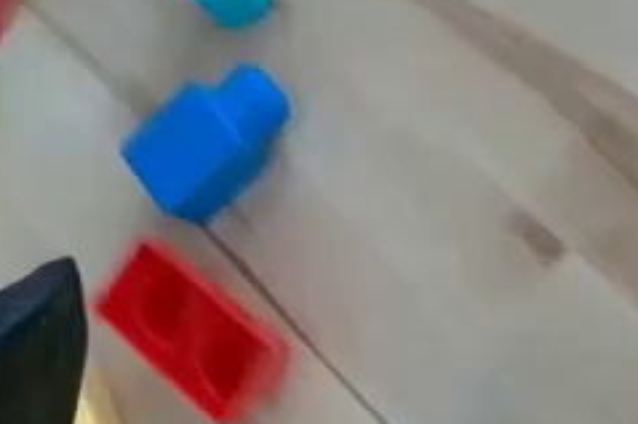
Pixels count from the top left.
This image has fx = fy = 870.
Question: Suppose a fan blew on the red block seen at [201, 340] from the side that faces the centre of the picture. Which way would it get pushed, left or right?
Answer: Left

Question: Would it be wrong to say the red block seen at [201, 340] is in the left half of the picture?
Answer: No

